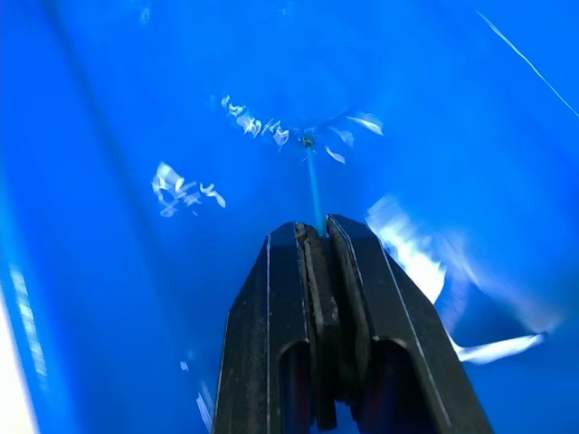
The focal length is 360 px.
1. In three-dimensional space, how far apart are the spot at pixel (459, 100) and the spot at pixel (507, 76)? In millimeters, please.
about 25 millimeters
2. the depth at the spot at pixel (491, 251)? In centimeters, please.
about 13.6 centimeters
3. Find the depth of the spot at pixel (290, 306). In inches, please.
about 2.4 inches
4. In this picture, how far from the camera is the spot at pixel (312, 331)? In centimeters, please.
about 6.1 centimeters
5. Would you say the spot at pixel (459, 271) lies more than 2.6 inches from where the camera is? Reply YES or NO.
YES
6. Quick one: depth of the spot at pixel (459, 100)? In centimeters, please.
about 15.6 centimeters
